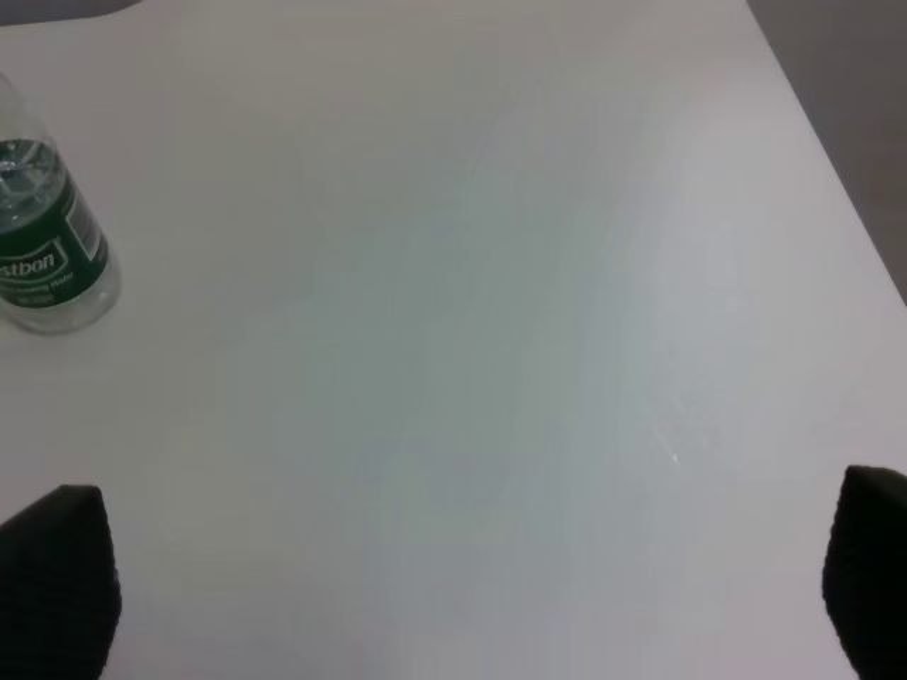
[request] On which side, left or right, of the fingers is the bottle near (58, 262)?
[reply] left
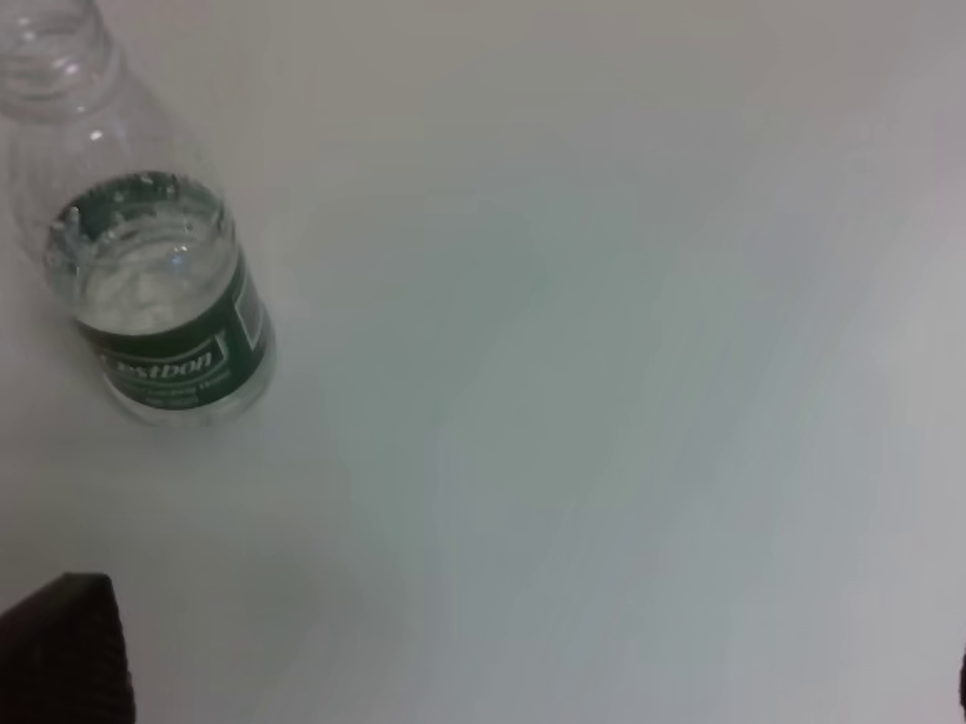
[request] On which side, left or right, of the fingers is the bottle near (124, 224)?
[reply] left
